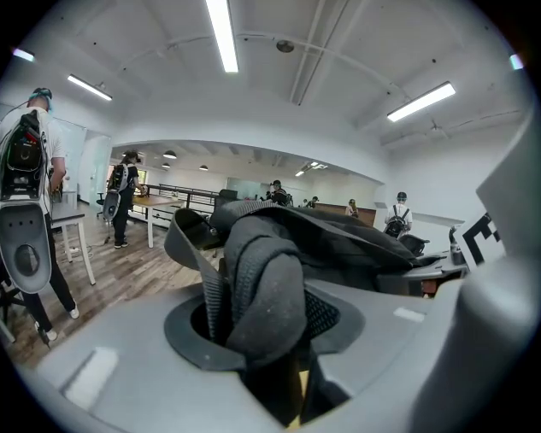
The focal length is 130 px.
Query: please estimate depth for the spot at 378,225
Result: 3.13 m
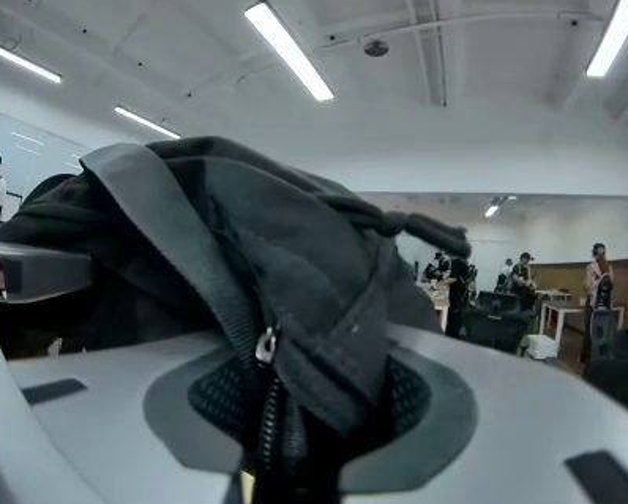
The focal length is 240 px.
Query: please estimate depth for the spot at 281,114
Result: 3.94 m
